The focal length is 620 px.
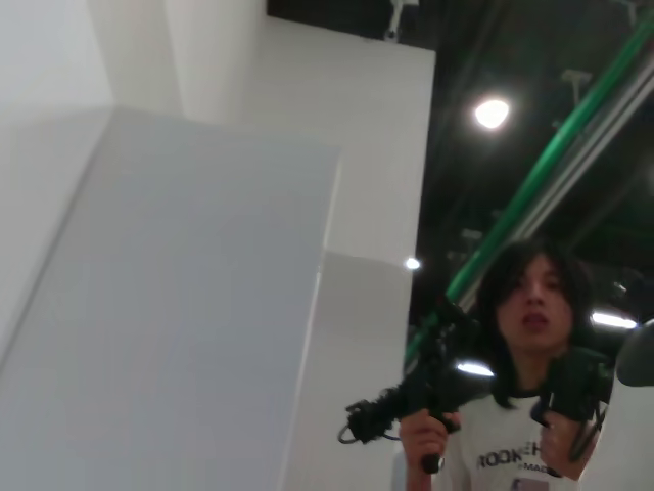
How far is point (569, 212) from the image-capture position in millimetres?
3918

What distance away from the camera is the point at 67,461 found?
29.73 inches

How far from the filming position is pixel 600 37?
10.530ft

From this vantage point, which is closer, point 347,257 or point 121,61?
point 121,61

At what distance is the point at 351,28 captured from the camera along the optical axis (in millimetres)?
2520

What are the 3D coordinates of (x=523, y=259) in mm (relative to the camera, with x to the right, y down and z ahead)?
(395, 22, 1215)

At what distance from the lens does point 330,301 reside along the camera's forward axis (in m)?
1.979

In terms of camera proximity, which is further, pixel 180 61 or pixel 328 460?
pixel 328 460

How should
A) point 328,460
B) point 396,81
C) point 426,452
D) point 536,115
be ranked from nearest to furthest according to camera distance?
point 426,452, point 328,460, point 396,81, point 536,115

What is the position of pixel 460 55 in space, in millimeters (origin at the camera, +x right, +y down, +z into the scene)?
(791, -1086, 3538)

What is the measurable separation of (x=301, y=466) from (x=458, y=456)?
2.266ft

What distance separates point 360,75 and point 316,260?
1.649 m

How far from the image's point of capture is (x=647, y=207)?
3856 millimetres

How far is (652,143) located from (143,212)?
3.199m

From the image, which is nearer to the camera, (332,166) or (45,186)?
(45,186)

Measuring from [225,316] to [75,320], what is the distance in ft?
0.653

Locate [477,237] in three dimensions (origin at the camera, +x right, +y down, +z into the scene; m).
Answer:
(1.185, -0.076, 4.691)

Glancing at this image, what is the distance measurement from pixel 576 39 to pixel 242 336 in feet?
9.965

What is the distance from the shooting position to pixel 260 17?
238.4cm

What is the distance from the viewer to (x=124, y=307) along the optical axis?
0.864m

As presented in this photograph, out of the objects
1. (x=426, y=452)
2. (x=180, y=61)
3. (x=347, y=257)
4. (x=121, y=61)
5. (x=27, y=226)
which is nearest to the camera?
(x=27, y=226)

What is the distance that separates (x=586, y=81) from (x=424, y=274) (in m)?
2.214

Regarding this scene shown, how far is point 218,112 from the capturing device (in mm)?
1935
